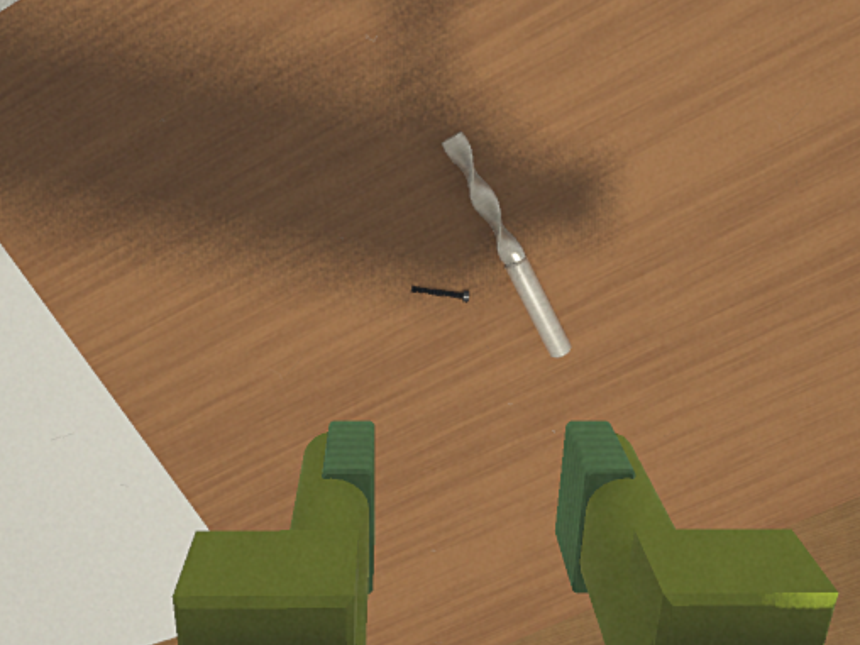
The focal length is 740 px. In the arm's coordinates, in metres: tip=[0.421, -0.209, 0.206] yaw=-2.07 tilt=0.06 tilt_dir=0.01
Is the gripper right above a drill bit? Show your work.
Drill bit: pixel (510, 251)
Spot straight below the gripper: (434, 208)
Error right in the image ≈ 0.038 m
Error up in the image ≈ -0.019 m
Image right, in the arm's axes = (cos(yaw), sin(yaw)) = (cos(-2.07), sin(-2.07)) = (-0.479, -0.878)
Image up, in the arm's axes = (-sin(yaw), cos(yaw)) = (0.878, -0.479)
Move = error right × image right + error up × image up = 0.038 × (-0.479, -0.878) + (-0.019) × (0.878, -0.479) = (-0.035, -0.024) m
Target = tip + move = (0.421, -0.209) + (-0.035, -0.024) = (0.386, -0.233) m
Length of the move = √((-0.035)² + (-0.024)²) = 0.042 m
Lined up (within 0.02 m)? 0.042 ≥ 0.02, so no
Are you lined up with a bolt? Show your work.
Bolt: pixel (442, 293)
Spot straight below the gripper: (434, 208)
Error right in the image ≈ 0.005 m
Error up in the image ≈ -0.043 m
Image right, in the arm's axes = (cos(yaw), sin(yaw)) = (cos(-2.07), sin(-2.07)) = (-0.479, -0.878)
Image up, in the arm's axes = (-sin(yaw), cos(yaw)) = (0.878, -0.479)
Move = error right × image right + error up × image up = 0.005 × (-0.479, -0.878) + (-0.043) × (0.878, -0.479) = (-0.040, 0.016) m
Target = tip + move = (0.421, -0.209) + (-0.040, 0.016) = (0.381, -0.193) m
Length of the move = √((-0.040)² + 0.016²) = 0.043 m
Lined up (within 0.02 m)? 0.043 ≥ 0.02, so no
